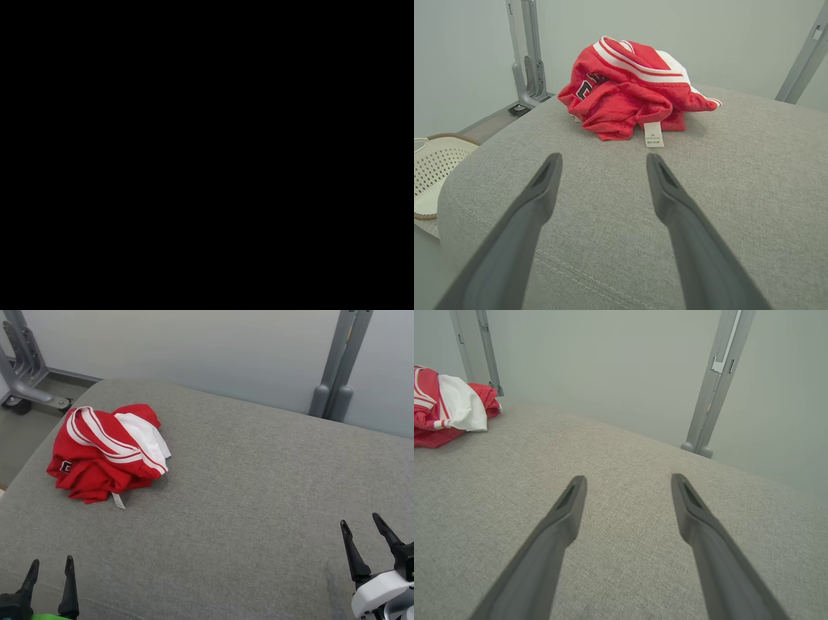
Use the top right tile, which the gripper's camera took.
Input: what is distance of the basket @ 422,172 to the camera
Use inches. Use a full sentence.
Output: From the viewpoint of this photo, the basket @ 422,172 is 20.4in away.
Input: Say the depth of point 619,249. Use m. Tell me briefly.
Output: Point 619,249 is at a depth of 0.186m.
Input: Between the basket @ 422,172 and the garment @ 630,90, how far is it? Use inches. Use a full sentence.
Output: Measured in 3D, the distance from the garment @ 630,90 to the basket @ 422,172 is 24.7in.
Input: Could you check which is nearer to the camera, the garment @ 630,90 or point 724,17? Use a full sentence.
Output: Comparing the garment @ 630,90 and point 724,17, the smaller distance from the camera belongs to the garment @ 630,90.
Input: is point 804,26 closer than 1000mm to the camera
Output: yes
